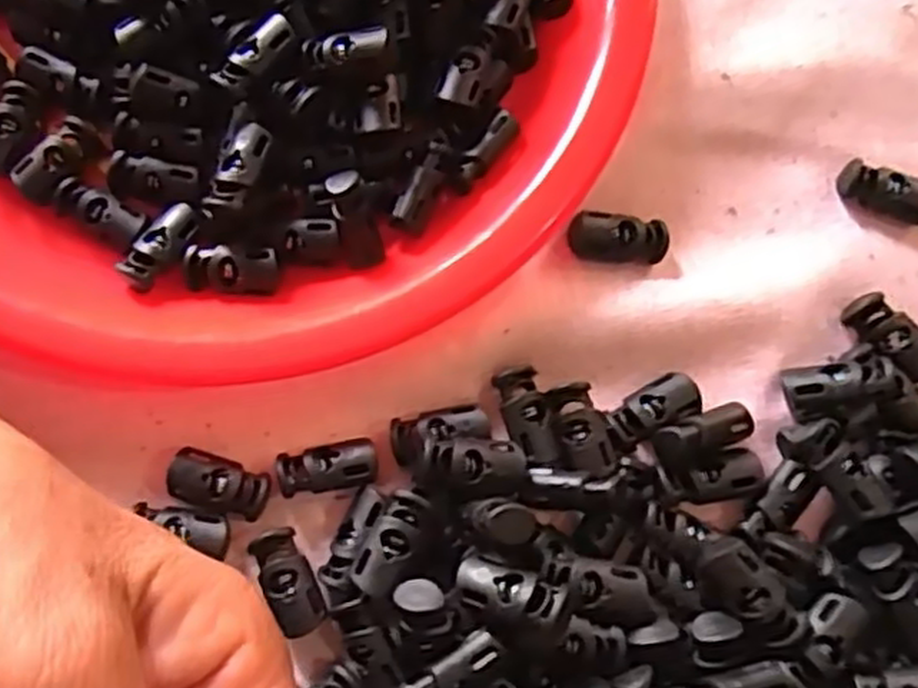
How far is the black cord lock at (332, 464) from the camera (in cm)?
23.1
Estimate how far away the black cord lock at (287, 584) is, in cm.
22.3
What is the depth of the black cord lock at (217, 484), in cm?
22.9
